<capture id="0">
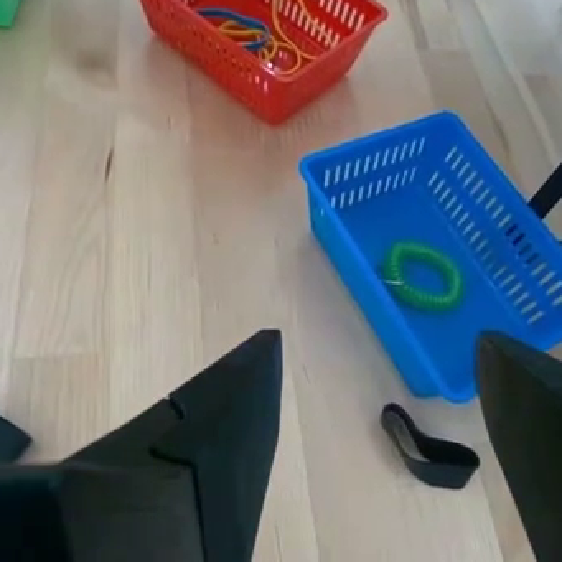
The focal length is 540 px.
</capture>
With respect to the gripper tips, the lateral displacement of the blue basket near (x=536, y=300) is 4 inches to the right.
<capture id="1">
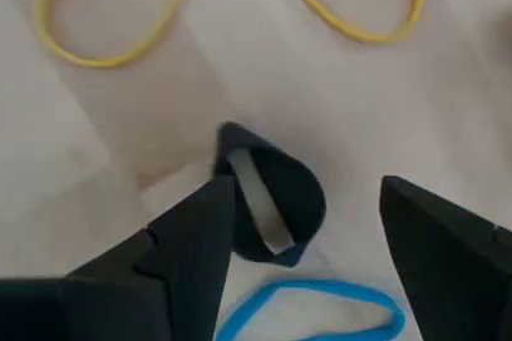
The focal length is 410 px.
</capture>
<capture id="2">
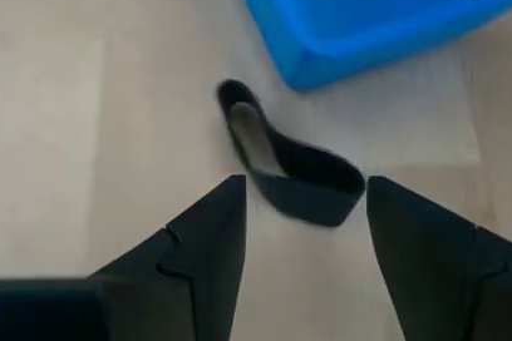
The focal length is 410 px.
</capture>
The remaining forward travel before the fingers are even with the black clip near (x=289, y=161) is 1 inch.
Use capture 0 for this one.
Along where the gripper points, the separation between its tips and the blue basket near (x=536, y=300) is 8 inches.
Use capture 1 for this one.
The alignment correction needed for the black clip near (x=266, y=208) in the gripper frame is 1 inch to the left and 1 inch down.
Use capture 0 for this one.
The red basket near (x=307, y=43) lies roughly 15 inches from the fingertips.
